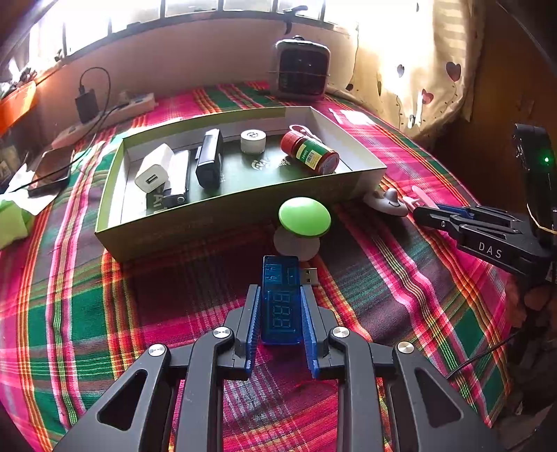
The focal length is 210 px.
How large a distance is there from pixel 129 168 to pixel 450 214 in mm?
331

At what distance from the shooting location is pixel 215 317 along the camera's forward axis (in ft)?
0.385

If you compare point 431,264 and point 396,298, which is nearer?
point 396,298

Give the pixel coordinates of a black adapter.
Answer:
(87, 104)

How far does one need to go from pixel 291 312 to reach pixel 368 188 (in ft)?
0.462

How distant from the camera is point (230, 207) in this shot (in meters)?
0.136

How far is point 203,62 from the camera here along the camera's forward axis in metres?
0.375

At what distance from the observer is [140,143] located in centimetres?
19.0

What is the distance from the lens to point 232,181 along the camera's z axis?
189 mm

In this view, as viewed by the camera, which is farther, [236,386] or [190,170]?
[190,170]

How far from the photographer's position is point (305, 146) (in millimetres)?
188

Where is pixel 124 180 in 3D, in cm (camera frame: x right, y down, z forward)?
(-15.6, -5.6, 17.2)

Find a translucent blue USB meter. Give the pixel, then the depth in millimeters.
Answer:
[280,302], 113 millimeters

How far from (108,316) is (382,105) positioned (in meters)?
0.711

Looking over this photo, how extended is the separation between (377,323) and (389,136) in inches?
13.46

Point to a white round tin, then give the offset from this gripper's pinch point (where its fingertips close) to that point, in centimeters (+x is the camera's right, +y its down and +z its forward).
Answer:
[252, 140], offset (-2.6, -13.4, 7.4)

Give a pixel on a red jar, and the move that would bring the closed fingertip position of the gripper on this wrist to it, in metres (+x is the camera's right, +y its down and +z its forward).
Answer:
(309, 152), offset (0.029, -0.113, 0.056)

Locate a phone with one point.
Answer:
(50, 170)

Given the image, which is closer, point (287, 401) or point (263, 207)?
point (287, 401)

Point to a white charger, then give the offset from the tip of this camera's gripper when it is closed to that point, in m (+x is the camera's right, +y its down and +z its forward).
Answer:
[153,171], offset (-0.108, -0.091, 0.026)

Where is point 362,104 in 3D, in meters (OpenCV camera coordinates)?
(0.218, -0.341, 0.445)

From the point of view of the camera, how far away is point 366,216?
182 millimetres

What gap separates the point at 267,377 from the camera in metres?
0.098
